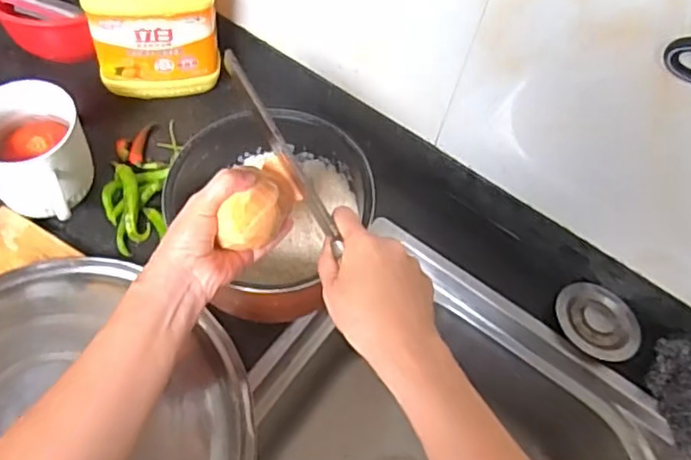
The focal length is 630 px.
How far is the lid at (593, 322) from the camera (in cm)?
66.0
